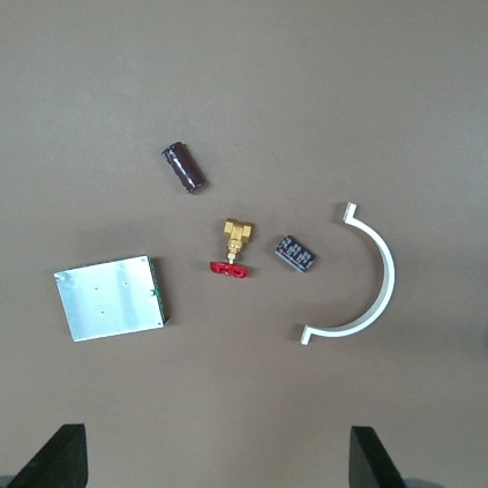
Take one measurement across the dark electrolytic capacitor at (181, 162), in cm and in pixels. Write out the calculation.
Real size ~ 6.5 cm
Edge pixels: (170, 145), (199, 188)
Apparent size = sqrt((199 - 170)**2 + (188 - 145)**2) = 52 px
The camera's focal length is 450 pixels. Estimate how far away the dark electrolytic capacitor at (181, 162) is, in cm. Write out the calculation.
Depth = focal length * real size / apparent size = 450 * 6.5 / 52 = 56.2 cm
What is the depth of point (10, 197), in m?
0.61
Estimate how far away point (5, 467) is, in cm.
70.1
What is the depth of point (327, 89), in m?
0.56
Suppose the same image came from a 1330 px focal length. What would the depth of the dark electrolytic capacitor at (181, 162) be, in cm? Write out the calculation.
Depth = focal length * real size / apparent size = 1330 * 6.5 / 52 = 166.2 cm
